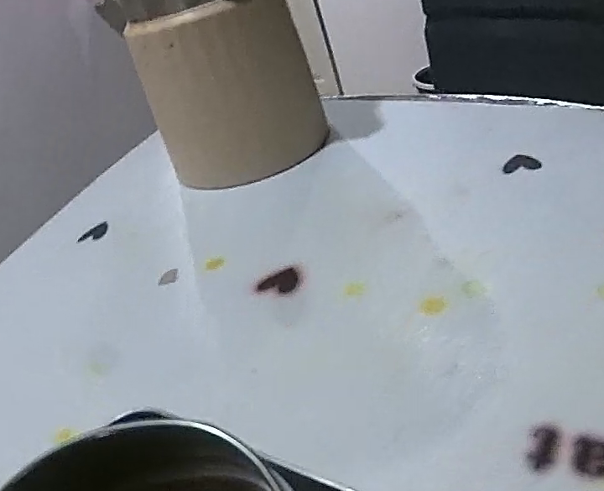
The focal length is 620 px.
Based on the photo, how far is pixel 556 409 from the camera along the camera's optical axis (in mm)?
272

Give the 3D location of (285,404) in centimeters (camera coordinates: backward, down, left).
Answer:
(-32.3, 8.4, 0.9)

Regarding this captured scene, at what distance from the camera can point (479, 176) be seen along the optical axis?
0.463 m

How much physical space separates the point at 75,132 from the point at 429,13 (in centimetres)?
67.9

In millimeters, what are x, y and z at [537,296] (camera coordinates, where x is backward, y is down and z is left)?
(-339, 25, -135)

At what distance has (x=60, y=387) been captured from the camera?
392mm

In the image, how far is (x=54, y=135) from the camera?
110.7 centimetres

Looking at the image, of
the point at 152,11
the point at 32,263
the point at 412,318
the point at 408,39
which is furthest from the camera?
the point at 408,39

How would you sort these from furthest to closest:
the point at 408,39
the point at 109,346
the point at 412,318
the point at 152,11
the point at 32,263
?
the point at 408,39
the point at 32,263
the point at 152,11
the point at 109,346
the point at 412,318

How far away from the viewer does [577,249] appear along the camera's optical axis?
36.3 centimetres

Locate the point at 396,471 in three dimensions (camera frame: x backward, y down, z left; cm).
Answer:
(-26.9, 10.2, -4.4)

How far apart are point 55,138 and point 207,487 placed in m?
1.061

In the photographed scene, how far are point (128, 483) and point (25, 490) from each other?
0.036 meters

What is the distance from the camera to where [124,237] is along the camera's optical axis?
545 millimetres

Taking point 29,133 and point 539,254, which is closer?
point 539,254

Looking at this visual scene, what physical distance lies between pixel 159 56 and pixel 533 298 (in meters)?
0.346

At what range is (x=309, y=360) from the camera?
34.7 cm

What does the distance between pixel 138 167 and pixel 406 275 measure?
0.393 metres

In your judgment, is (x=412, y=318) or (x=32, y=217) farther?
(x=32, y=217)

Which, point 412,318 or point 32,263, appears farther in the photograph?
point 32,263

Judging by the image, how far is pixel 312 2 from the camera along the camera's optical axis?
233.2 centimetres

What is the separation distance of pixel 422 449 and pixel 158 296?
243 millimetres

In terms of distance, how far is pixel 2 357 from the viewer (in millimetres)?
448
